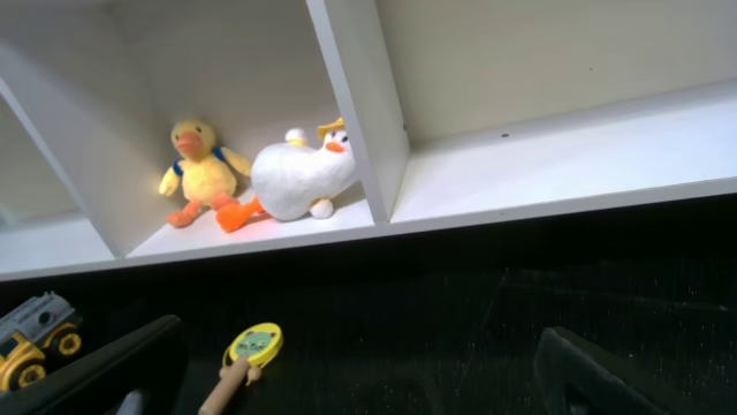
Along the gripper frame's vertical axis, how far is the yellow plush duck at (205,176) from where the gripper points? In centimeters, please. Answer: down: 11
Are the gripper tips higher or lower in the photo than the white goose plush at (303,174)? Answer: lower
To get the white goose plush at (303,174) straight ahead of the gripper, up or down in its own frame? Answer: down
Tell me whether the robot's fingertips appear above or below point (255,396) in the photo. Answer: above
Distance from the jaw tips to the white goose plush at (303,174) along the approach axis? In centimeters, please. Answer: 25
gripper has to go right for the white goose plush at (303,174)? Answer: no
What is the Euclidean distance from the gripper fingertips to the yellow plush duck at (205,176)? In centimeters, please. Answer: 42
